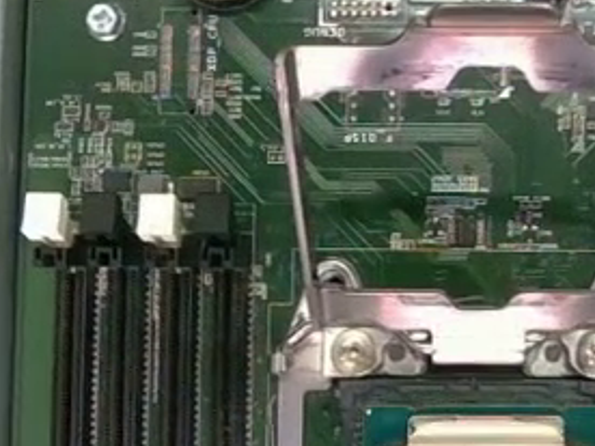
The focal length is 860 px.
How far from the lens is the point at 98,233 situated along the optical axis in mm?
161

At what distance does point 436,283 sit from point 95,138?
2.89 inches

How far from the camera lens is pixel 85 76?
0.586ft

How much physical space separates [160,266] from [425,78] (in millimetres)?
63

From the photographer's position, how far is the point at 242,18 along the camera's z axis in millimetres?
174

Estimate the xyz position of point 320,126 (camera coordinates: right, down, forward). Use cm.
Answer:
(0.5, -1.9, 17.1)

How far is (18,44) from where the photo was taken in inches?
7.10

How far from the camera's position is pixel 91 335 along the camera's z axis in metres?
0.174

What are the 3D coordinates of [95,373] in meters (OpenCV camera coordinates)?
(-0.038, 0.029, 0.174)

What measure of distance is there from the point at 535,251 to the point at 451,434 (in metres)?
0.038

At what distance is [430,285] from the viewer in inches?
6.53

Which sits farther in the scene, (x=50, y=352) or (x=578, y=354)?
(x=50, y=352)

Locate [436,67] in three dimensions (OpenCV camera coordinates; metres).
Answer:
(0.028, -0.031, 0.167)

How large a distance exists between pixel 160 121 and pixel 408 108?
0.162ft

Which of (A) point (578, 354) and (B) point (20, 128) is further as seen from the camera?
(B) point (20, 128)

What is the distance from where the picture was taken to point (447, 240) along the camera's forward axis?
166 mm

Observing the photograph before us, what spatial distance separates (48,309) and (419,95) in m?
0.083

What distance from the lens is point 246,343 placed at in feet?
0.557

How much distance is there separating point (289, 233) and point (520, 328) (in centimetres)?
4.8

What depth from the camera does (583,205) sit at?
162 millimetres
